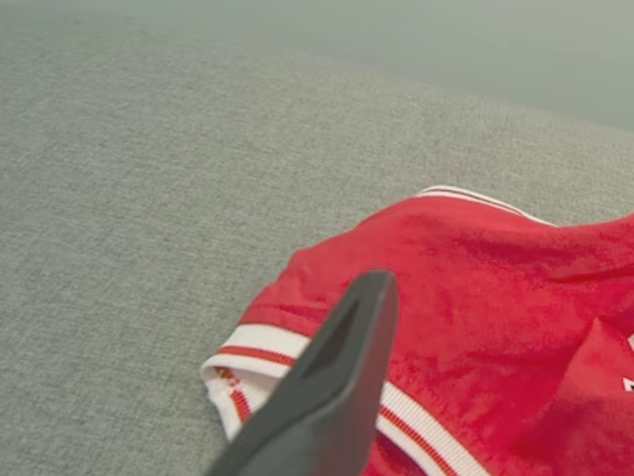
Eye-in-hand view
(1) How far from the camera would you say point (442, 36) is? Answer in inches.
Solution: 28.4
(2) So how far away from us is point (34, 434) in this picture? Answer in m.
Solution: 0.205
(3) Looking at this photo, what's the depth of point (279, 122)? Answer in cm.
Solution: 35.1
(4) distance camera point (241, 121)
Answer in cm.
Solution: 35.0
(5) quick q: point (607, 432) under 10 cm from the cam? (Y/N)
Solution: N
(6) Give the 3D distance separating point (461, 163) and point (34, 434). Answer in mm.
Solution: 214
